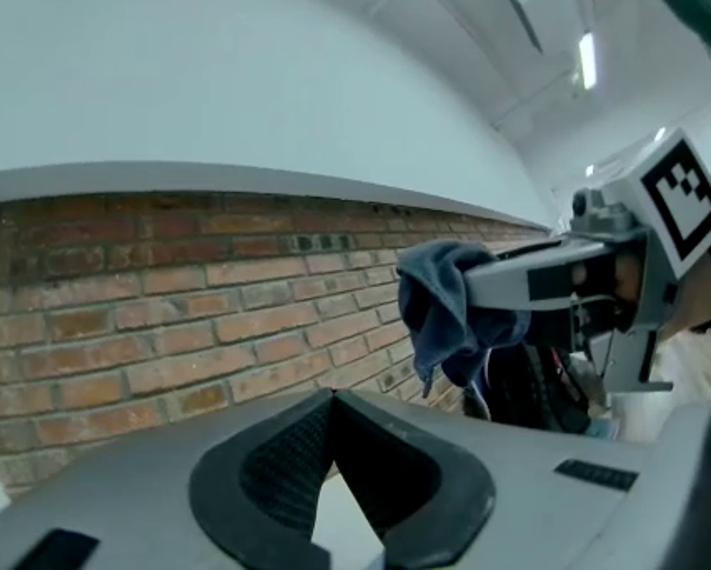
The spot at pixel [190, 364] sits thirteen inches from the camera.
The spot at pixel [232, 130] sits thirteen inches from the camera.
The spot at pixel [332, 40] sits twenty-five inches from the camera.
